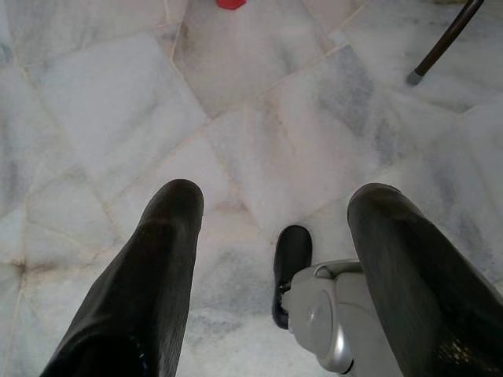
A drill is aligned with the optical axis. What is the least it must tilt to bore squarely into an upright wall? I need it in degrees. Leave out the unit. 82
